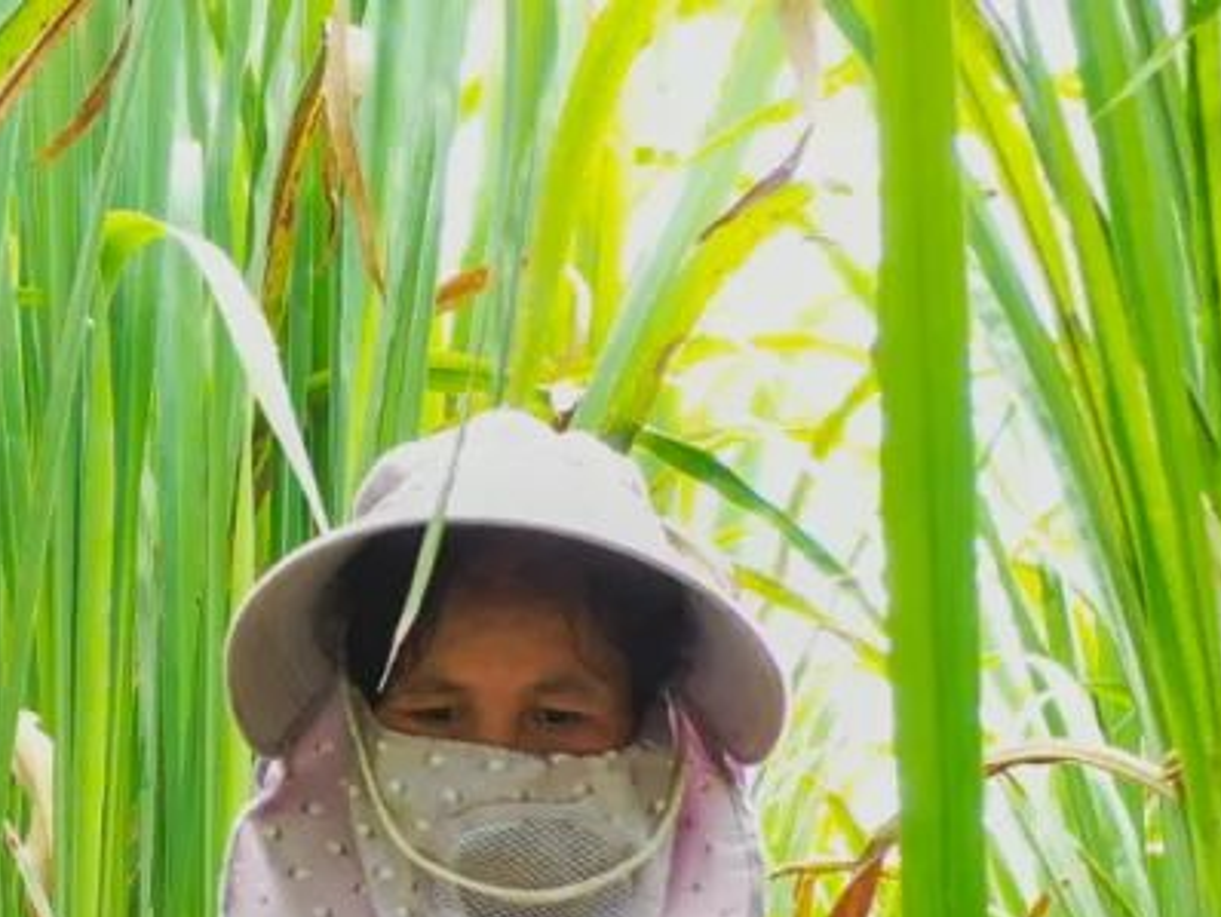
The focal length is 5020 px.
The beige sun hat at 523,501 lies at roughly 10.1 ft from the camera.
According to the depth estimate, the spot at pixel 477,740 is 10.4 ft from the camera.
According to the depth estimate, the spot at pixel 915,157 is 5.5 ft from the camera.
